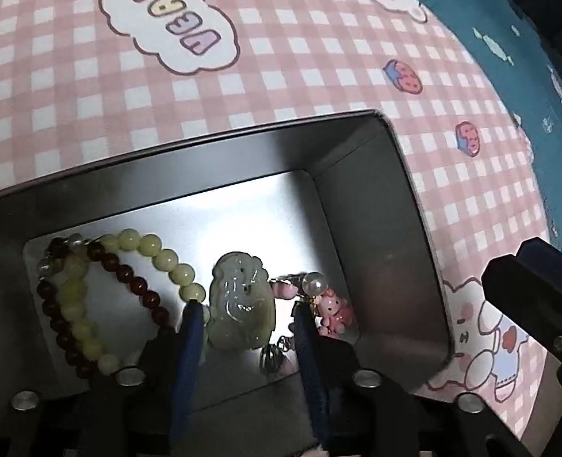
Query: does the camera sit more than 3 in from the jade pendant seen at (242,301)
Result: Yep.
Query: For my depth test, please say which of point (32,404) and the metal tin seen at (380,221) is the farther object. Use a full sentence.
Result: In terms of distance to the camera, between point (32,404) and the metal tin seen at (380,221) the larger belongs to the metal tin seen at (380,221).
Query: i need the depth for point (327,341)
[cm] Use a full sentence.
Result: From where the picture was taken, point (327,341) is about 9.5 cm away.
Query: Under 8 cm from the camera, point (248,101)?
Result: Nope.
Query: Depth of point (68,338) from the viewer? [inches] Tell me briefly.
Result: The depth of point (68,338) is 4.7 in.
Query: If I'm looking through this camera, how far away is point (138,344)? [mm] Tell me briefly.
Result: Looking through the camera, point (138,344) is about 134 mm away.
